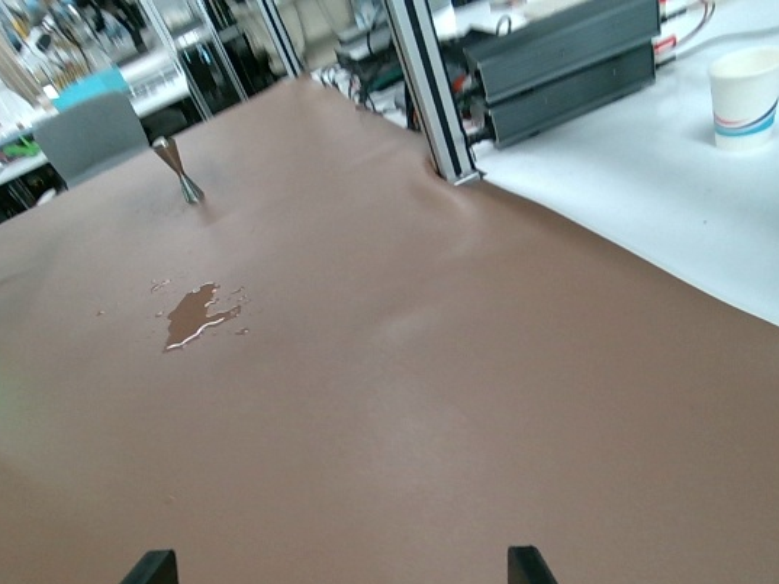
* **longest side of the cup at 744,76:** 9.7cm
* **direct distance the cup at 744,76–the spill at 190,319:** 68.3cm
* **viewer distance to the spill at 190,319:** 74.5cm
